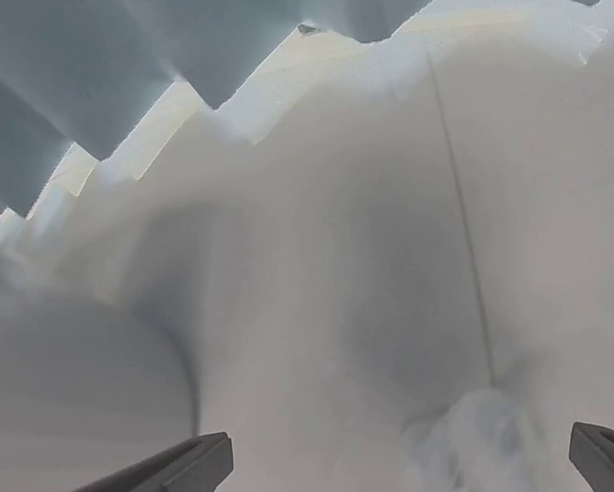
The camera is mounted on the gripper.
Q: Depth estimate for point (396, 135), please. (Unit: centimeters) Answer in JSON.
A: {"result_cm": 31.2}
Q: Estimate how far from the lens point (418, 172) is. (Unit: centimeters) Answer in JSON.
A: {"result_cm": 28.4}
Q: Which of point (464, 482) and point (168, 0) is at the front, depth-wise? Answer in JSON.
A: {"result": "point (464, 482)"}
